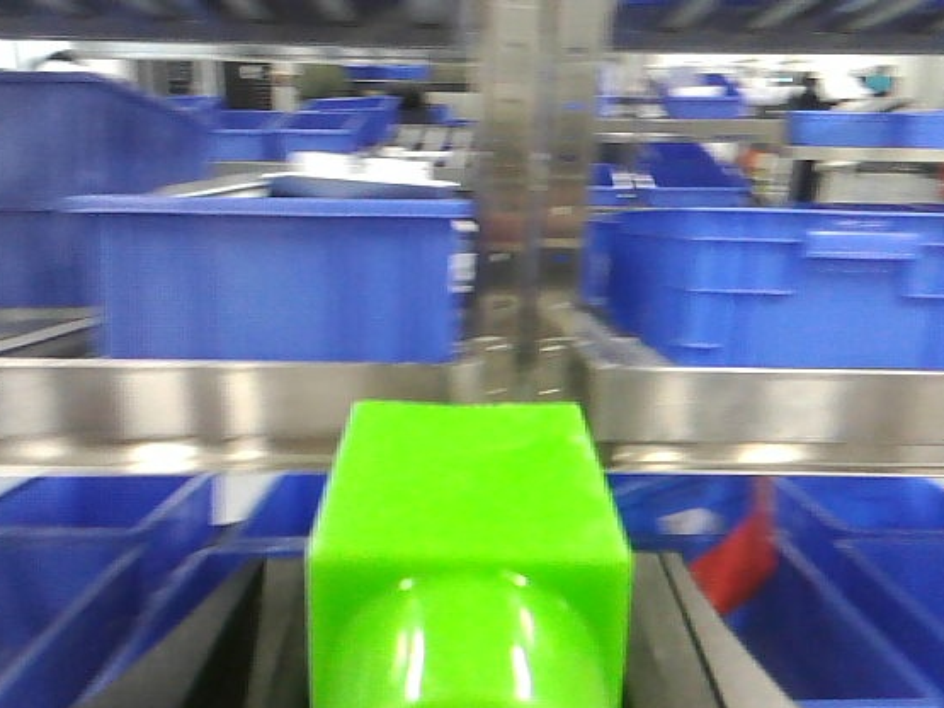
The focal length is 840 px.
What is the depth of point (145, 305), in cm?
78.2
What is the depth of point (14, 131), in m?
0.940
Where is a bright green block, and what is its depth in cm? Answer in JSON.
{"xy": [466, 596], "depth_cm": 8.2}
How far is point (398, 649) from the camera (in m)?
0.079
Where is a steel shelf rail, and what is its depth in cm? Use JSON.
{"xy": [177, 411], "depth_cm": 75.7}
